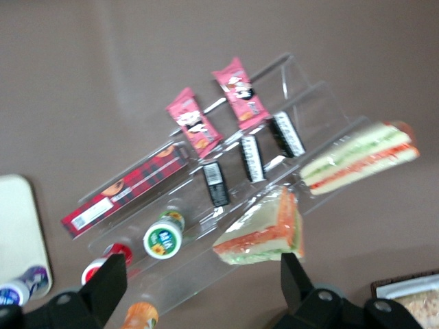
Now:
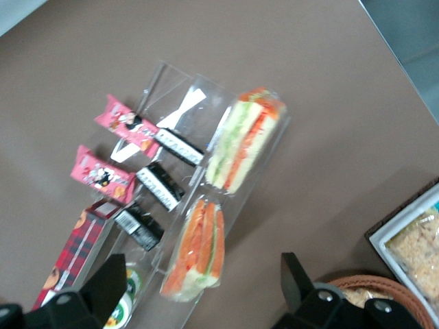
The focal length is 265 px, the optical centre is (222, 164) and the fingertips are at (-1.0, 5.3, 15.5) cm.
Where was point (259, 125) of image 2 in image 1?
[395, 151]
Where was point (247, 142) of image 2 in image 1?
[371, 161]
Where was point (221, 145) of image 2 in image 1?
[342, 152]
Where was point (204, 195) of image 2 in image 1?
[290, 184]
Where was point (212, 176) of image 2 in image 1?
[308, 172]
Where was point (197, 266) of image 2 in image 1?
[288, 239]
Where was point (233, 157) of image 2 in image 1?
[344, 166]
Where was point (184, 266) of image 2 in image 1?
[273, 234]
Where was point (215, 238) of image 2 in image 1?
[298, 223]
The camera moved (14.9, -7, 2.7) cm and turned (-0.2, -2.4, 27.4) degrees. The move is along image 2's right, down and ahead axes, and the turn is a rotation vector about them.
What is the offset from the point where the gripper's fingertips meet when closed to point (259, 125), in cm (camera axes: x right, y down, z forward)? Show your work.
In image 1: (395, 151)
Lens distortion: small
Corrected for the turn = (395, 151) rotated by (0.2, 2.4, -27.4) degrees = (384, 67)
Disparity in x = 384 - 259 = 125 px
Pixels from centre = 384 - 222 = 162 px
Depth = (focal length · move right - pixels from centre · move ahead) / disparity = (265 · 14.9 - 162 · 2.7) / 125 = (3948.5 - 437.4) / 125 = 3511.1 / 125 = 28.1 cm
Right of the camera = (x - centre x) · depth / focal length = (259 - 222) · 28.1 / 265 = 3.9 cm
Down from the camera = (y - centre y) · depth / focal length = (125 - 164) · 28.1 / 265 = -4.1 cm
Offset = (right, down, depth) - fingertips = (3.9, -4.1, 28.1) - (-1.0, 5.3, 15.5) = (4.9, -9.4, 12.6) cm
Between the fingers? no
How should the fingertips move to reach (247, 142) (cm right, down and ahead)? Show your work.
In image 1: (371, 161)
Lens distortion: small
Corrected for the turn = (371, 161) rotated by (0.2, 2.4, -27.4) degrees = (367, 87)
Disparity in x = 367 - 247 = 120 px
Pixels from centre = 367 - 222 = 145 px
Depth = (focal length · move right - pixels from centre · move ahead) / disparity = (265 · 14.9 - 145 · 2.7) / 120 = (3948.5 - 391.5) / 120 = 3557 / 120 = 29.6 cm
Right of the camera = (x - centre x) · depth / focal length = (247 - 222) · 29.6 / 265 = 2.8 cm
Down from the camera = (y - centre y) · depth / focal length = (142 - 164) · 29.6 / 265 = -2.5 cm
Offset = (right, down, depth) - fingertips = (2.8, -2.5, 29.6) - (-1.0, 5.3, 15.5) = (3.8, -7.8, 14.1) cm
Between the fingers? no
